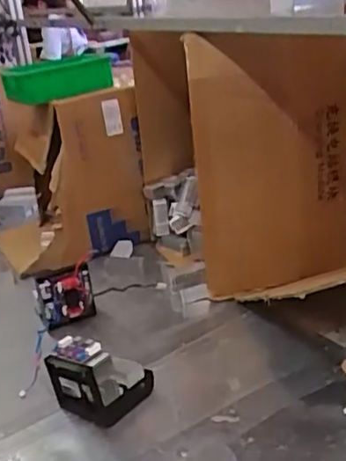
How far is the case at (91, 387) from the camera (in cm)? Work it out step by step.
Edge pixels: (46, 356), (138, 405)
Actual size ≈ 16.4 cm
Apparent size = √((138 - 46)² + (405 - 356)²) = 104 px
Focal length ≈ 580 px
Depth = focal length · actual size / apparent size = 580 · 16.4 / 104 = 91.5 cm
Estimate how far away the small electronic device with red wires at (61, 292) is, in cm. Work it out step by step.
Edge pixels: (37, 306), (92, 287)
Actual size ≈ 11.5 cm
Apparent size = √((92 - 37)² + (306 - 287)²) = 58 px
Depth = focal length · actual size / apparent size = 580 · 11.5 / 58 = 115.0 cm
